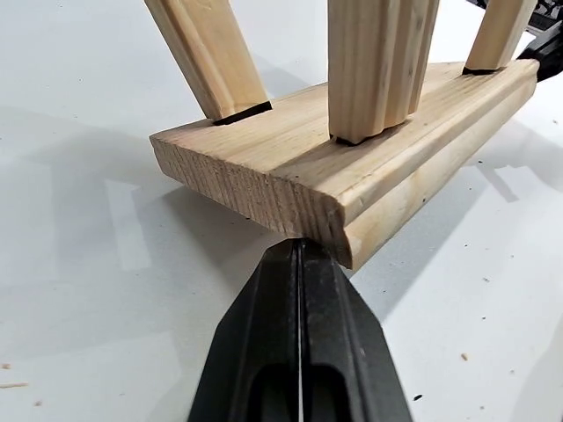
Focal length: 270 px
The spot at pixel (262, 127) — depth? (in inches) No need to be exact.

5 inches

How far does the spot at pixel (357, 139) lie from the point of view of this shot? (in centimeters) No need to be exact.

10 centimeters

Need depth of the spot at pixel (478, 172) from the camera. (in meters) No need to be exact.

0.24 meters

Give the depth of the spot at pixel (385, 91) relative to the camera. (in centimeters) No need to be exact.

9 centimeters

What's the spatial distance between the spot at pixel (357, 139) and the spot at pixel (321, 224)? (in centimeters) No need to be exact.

4 centimeters

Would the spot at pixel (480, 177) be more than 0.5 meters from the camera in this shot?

no

